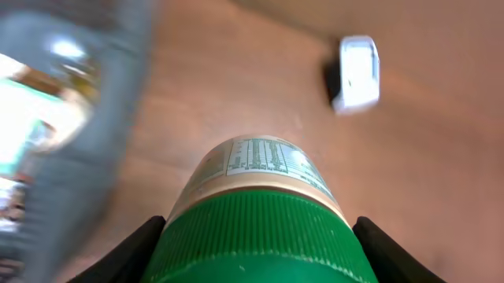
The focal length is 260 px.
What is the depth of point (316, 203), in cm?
7.3
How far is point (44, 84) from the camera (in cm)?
39.4
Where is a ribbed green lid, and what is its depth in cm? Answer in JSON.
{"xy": [257, 235], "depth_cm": 5.8}
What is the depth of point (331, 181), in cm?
55.3
